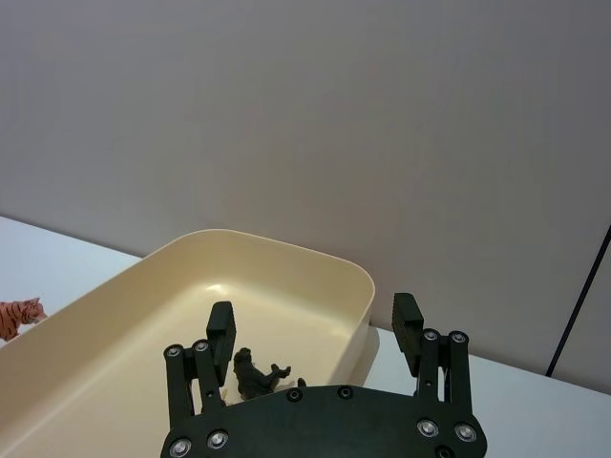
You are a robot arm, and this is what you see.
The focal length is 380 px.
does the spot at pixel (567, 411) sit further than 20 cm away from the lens yes
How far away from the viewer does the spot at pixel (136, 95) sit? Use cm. 41.2 cm
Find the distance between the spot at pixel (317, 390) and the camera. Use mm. 116 mm
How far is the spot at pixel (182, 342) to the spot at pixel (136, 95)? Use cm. 27.5 cm
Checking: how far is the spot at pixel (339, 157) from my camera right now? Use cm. 34.2 cm
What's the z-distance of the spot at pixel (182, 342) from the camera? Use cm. 40.6 cm
